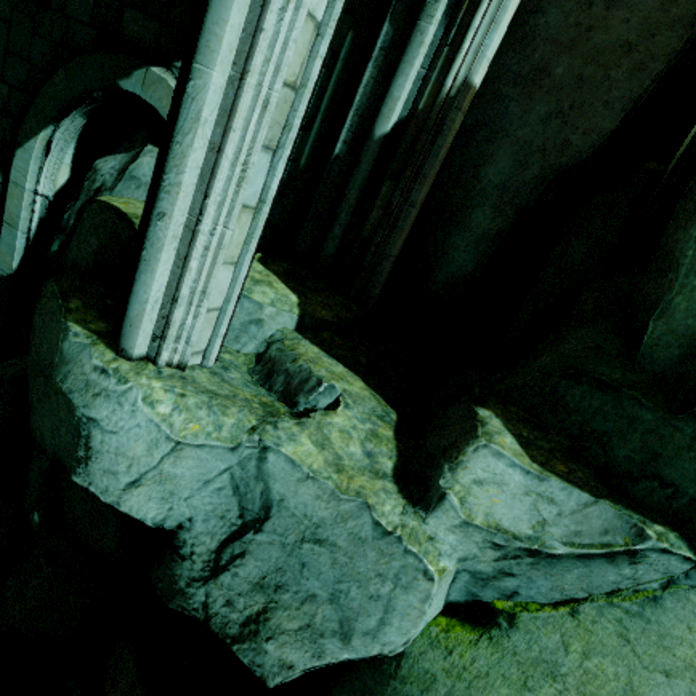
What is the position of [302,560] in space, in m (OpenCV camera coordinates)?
(-0.34, 1.57, 3.60)

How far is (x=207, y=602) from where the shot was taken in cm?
394

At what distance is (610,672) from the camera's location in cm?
303

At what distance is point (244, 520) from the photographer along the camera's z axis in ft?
12.3

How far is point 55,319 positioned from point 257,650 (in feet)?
10.6

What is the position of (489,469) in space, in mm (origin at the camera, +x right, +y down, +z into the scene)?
(993, 874, 3600)

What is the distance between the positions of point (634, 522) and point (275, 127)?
353cm

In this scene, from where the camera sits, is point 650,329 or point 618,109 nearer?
point 650,329

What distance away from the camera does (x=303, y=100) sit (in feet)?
12.2

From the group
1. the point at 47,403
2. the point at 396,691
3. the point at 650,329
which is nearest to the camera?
the point at 396,691

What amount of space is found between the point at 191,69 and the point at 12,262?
22.8 ft

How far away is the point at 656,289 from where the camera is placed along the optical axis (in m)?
3.88

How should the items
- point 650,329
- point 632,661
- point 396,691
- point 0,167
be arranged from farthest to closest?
point 0,167 → point 650,329 → point 396,691 → point 632,661

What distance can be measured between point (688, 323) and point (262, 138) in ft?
10.3

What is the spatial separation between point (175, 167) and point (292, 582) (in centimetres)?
299

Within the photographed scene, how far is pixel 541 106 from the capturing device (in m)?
5.96

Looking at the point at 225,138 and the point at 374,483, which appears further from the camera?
the point at 374,483

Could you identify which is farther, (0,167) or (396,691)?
(0,167)

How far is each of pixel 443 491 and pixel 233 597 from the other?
6.18 feet

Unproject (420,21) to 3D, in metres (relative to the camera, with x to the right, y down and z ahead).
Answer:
(0.70, -3.21, 5.52)

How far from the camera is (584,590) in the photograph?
3275 millimetres

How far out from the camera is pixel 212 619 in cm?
393

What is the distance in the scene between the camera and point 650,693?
294 centimetres
